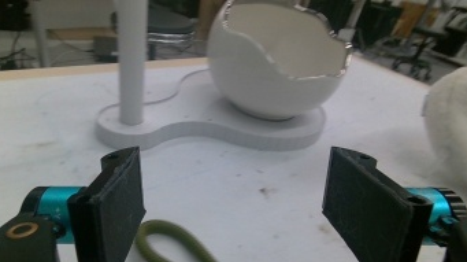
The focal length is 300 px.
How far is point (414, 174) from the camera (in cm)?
29.4
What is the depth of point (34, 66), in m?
1.678
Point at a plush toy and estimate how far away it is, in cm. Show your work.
Pixel: (460, 106)
Endpoints: (461, 69), (461, 177)
Span in pixels = 177 - 69 = 108 px
Physical span: about 10.1 cm
Depth = focal length * physical span / span in pixels = 300 * 10.1 / 108 = 28.1 cm
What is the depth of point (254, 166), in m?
0.258
